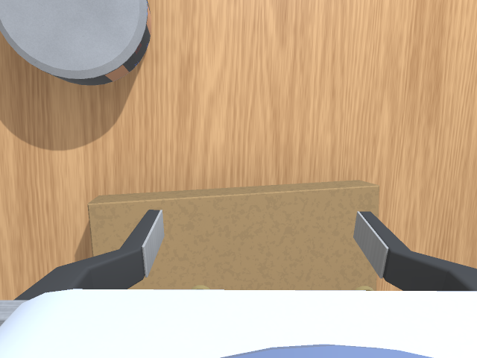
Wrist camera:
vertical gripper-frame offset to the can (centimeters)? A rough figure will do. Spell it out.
Up eight centimetres
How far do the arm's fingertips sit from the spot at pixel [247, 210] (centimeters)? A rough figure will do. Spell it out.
Nine centimetres
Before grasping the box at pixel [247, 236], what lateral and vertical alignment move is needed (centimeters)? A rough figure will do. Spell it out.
Left zero centimetres, then down five centimetres
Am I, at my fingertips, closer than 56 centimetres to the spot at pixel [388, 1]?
Yes
